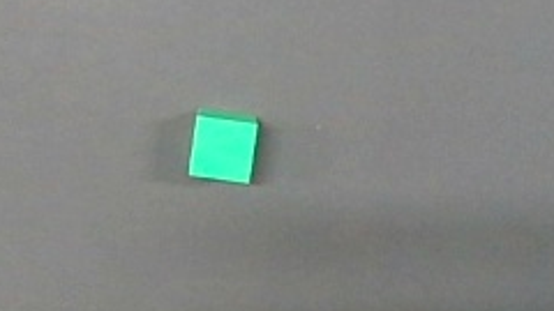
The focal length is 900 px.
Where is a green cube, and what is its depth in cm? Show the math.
Position in the image: (225, 139)
Opposite edges: (219, 181), (228, 112)
Apparent size = sqrt((228 - 219)^2 + (181 - 112)^2) = 70 px
True size ≈ 4.1 cm
Depth = focal length * true size / apparent size = 900 * 4.1 / 70 = 52.7 cm
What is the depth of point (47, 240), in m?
0.55
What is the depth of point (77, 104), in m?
0.54
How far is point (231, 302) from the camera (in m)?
0.56
